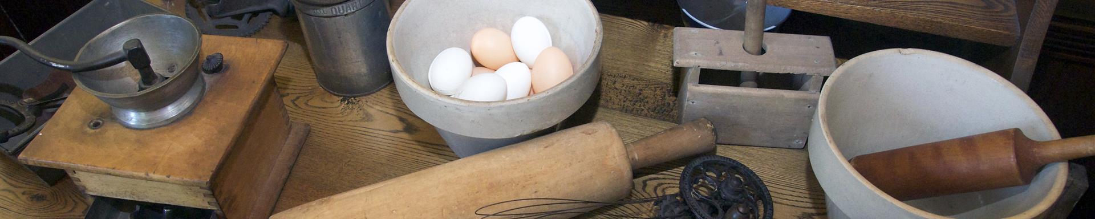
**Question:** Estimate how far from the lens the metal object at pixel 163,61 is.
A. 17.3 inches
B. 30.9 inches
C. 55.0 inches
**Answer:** B.

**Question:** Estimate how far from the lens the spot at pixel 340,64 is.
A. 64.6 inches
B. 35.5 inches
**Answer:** B.

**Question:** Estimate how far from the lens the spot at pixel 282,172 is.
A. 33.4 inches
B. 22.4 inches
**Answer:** A.

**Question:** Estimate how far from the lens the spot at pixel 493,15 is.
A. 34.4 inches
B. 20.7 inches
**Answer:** A.

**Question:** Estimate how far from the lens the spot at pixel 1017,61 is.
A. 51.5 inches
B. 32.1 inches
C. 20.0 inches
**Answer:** B.

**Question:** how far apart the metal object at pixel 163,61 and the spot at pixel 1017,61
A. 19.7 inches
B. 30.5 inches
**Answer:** B.

